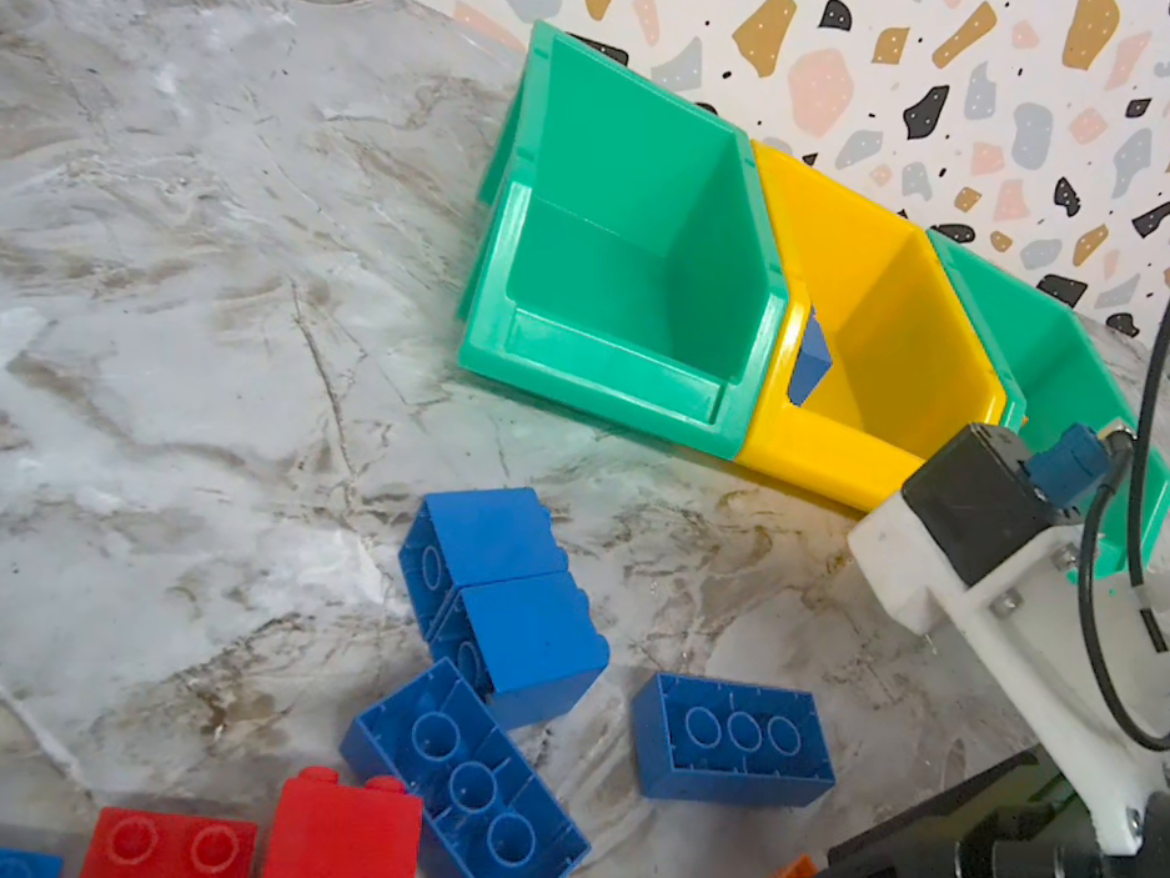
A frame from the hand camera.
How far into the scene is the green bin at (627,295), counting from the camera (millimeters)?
430 millimetres
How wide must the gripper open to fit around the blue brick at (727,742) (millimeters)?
36 millimetres
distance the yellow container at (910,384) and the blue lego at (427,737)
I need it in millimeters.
313 millimetres
